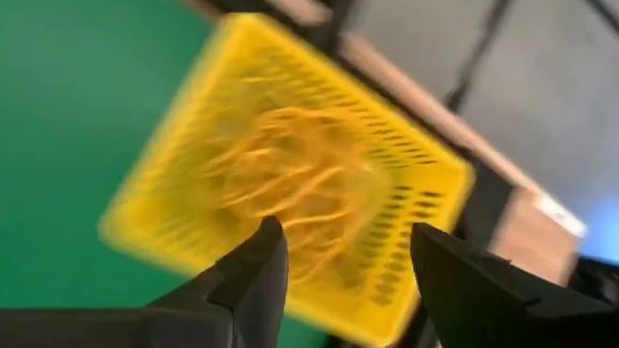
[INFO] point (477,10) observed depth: 125.0 cm.
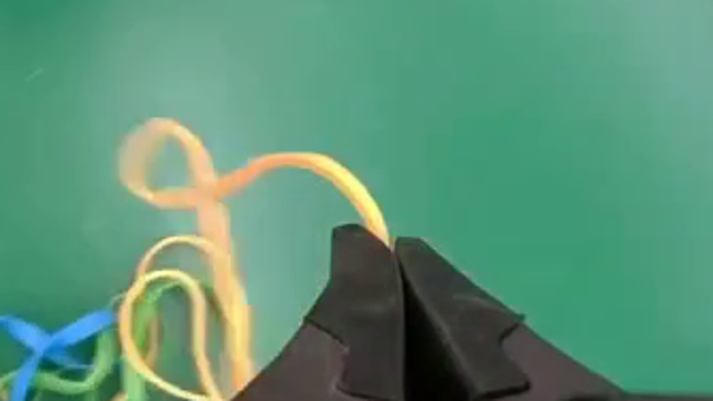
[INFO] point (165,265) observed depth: 25.2 cm.
